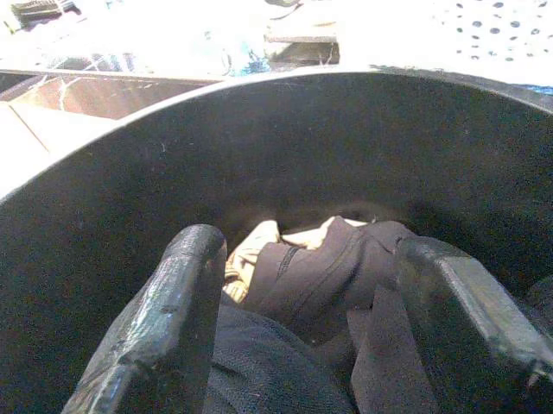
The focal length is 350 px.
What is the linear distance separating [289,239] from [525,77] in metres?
0.20

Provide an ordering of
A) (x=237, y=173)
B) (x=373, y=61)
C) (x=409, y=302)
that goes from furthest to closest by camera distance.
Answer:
(x=237, y=173) > (x=373, y=61) > (x=409, y=302)

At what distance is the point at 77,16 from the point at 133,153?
91.4cm

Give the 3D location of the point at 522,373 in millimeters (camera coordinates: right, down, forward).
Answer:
(39, 27, 56)

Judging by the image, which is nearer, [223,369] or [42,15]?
[223,369]

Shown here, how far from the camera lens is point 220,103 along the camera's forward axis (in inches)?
9.90

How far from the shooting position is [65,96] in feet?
2.11

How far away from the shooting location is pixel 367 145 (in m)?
0.25

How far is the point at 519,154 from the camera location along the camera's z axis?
178 mm

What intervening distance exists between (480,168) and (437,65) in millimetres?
64

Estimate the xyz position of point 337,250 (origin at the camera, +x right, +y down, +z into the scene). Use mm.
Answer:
(42, 32, 254)

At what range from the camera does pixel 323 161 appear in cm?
27.8

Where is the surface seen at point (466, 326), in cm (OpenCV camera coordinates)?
(3.5, 2.3, 6.6)

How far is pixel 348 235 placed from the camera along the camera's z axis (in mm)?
260

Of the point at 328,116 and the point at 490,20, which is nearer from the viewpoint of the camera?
the point at 490,20

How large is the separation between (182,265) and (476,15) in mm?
188

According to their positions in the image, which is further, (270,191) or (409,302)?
(270,191)

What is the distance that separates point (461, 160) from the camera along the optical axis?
211 mm

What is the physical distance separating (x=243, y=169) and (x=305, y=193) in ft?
0.19

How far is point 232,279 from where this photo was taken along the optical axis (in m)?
0.29

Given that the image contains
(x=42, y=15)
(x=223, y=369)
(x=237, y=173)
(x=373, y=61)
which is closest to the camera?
(x=223, y=369)

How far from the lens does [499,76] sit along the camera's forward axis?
0.608 ft

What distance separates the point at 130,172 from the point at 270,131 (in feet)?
0.35
